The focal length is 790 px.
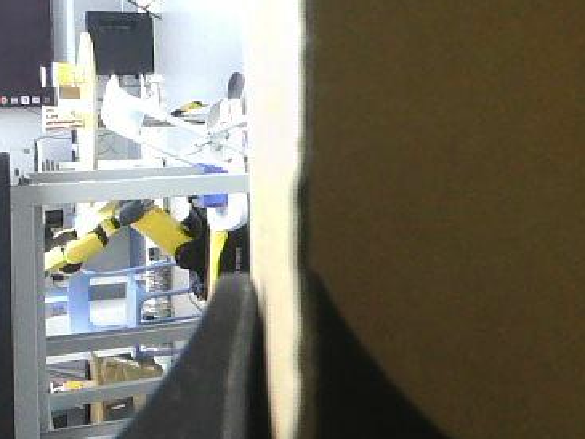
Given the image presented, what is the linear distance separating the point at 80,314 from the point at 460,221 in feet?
12.964

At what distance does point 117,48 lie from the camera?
4435 mm

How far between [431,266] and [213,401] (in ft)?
0.088

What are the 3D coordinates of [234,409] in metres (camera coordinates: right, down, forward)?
(-0.006, 0.019, 0.083)

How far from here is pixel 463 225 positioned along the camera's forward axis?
3.40 inches

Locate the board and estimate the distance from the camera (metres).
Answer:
(524,100), 0.084 metres

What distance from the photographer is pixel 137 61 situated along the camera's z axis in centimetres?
446.9

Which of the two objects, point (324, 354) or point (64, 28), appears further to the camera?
point (64, 28)

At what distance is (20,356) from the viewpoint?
3.678 feet

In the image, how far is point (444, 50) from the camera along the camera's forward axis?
81mm

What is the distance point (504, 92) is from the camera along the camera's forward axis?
83mm

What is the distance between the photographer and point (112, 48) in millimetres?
4430

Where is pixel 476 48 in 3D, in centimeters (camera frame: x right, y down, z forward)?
(1.9, -1.8, 8.1)

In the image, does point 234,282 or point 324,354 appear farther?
point 234,282

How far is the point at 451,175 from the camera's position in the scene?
85 millimetres

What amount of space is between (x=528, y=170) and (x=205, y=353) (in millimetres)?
42

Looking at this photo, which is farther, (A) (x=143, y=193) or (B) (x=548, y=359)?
(A) (x=143, y=193)
